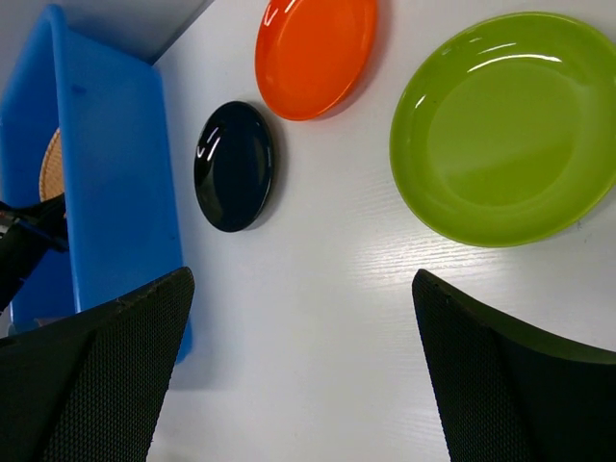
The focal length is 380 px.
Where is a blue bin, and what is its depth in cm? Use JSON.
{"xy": [73, 84], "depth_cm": 44.6}
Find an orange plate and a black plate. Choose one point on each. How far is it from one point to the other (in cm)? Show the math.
Orange plate: at (313, 42), depth: about 36.3 cm
Black plate: at (234, 161), depth: about 44.3 cm
Difference across the image: about 13.7 cm
Depth difference = 44.3 - 36.3 = 8.0 cm
Distance = sqrt(difference across the image^2 + depth difference^2) = sqrt(13.7^2 + 8.0^2) = 15.9 cm
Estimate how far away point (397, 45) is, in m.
0.311
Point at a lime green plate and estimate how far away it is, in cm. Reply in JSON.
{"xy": [503, 140], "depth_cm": 25.3}
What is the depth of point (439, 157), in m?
0.282
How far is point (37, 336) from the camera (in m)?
0.081
